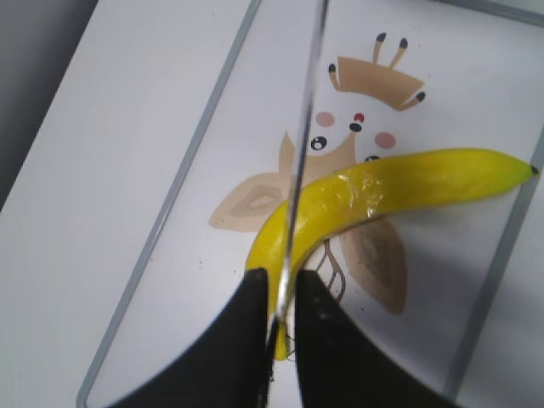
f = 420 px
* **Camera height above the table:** 279 mm
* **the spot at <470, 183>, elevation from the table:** 30 mm
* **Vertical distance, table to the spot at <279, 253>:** 36 mm
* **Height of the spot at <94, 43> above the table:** 0 mm
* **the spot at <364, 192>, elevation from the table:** 30 mm
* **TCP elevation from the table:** 160 mm
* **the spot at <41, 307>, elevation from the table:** 0 mm
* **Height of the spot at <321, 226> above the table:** 33 mm
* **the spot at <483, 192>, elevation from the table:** 29 mm
